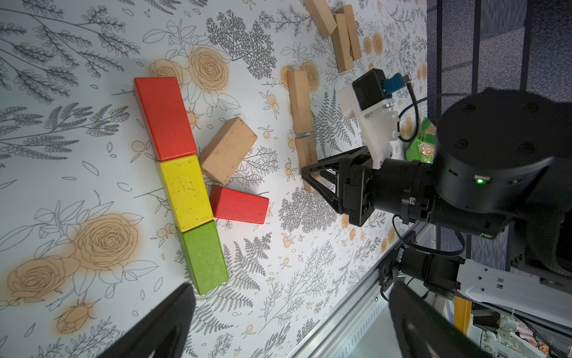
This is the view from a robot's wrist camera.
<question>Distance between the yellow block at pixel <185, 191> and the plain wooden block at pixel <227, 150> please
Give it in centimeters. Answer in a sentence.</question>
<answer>In the real scene, the yellow block at pixel <185, 191> and the plain wooden block at pixel <227, 150> are separated by 5.2 cm, point to point.</answer>
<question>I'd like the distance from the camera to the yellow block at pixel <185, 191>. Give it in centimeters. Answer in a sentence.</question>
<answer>From the lens, the yellow block at pixel <185, 191> is about 17.3 cm away.</answer>
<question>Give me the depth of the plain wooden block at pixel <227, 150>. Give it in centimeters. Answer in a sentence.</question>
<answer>The distance from the camera to the plain wooden block at pixel <227, 150> is 19.4 cm.</answer>
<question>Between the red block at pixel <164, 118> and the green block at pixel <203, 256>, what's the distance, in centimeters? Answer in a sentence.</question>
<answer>A straight line from the red block at pixel <164, 118> to the green block at pixel <203, 256> would be 11.7 cm long.</answer>
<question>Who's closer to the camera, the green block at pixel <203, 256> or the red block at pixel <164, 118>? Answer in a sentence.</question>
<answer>Between the red block at pixel <164, 118> and the green block at pixel <203, 256>, the nearer to the camera turns out to be the red block.</answer>
